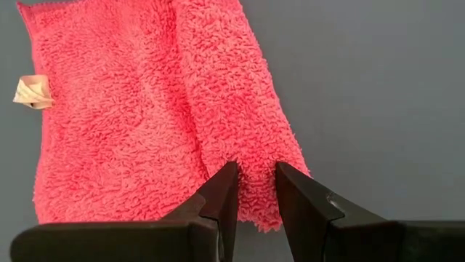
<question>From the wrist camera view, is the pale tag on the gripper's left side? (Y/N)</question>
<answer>Y</answer>
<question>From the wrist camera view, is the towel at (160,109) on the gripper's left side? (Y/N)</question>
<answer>Y</answer>
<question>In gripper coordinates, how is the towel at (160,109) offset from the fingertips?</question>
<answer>2.0 inches to the left, 0.9 inches up, 1.2 inches forward</answer>
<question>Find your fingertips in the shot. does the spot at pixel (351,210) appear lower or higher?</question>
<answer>lower</answer>
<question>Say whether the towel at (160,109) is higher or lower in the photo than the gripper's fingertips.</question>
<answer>higher</answer>
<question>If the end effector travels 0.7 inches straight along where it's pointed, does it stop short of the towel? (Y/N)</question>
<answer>Y</answer>
